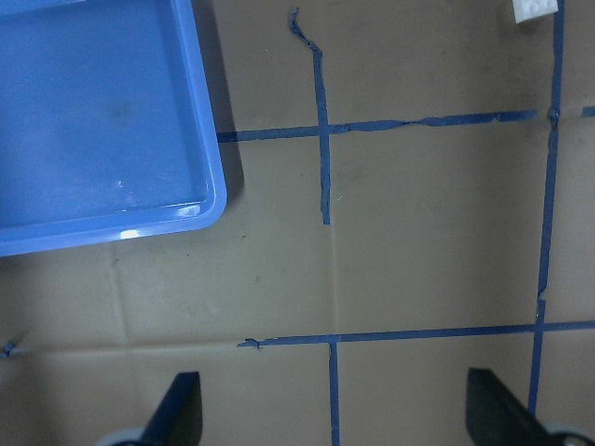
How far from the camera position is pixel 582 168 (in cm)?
45.3

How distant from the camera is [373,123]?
1.470 ft

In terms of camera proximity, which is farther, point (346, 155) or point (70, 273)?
point (70, 273)

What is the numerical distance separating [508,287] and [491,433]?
404mm

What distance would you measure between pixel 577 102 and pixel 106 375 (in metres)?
0.608

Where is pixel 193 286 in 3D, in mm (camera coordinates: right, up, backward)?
(-119, -73, -498)

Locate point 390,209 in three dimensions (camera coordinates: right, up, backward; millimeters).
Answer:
(101, 14, -469)

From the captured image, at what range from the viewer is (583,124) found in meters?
0.442

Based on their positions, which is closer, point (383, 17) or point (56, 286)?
point (383, 17)

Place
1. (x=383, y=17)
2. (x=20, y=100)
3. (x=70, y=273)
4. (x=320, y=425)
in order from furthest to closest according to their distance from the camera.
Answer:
1. (x=320, y=425)
2. (x=70, y=273)
3. (x=20, y=100)
4. (x=383, y=17)

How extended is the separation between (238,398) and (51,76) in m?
0.415

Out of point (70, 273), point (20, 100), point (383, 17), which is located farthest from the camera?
point (70, 273)

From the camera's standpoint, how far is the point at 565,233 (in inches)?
18.50

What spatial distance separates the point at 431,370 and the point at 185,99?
0.414 metres

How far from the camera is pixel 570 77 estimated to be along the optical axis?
16.97 inches

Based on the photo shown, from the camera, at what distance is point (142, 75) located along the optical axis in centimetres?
44.2

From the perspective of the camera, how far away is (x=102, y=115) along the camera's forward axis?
453mm

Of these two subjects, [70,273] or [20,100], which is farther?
[70,273]

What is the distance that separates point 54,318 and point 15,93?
25.5 cm

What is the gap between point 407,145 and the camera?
0.452 meters

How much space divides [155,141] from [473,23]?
342 mm

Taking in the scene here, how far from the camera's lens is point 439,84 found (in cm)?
43.7

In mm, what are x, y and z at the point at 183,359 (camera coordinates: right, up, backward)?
(-135, -162, -521)
